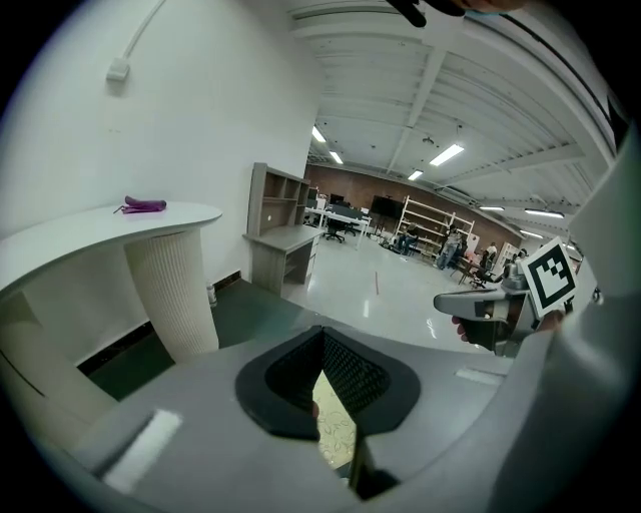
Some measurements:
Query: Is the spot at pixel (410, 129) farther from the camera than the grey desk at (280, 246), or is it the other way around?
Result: Looks like the spot at pixel (410, 129).
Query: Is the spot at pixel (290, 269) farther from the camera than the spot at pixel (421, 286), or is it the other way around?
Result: Looks like the spot at pixel (421, 286).
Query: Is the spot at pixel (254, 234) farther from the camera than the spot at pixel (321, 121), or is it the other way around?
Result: Looks like the spot at pixel (321, 121).
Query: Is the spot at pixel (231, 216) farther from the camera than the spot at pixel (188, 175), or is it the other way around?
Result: Looks like the spot at pixel (231, 216).
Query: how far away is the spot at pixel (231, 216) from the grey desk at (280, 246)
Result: Around 0.45 meters, point to point.
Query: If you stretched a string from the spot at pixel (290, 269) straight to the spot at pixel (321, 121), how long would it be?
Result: The distance is about 3.43 meters.
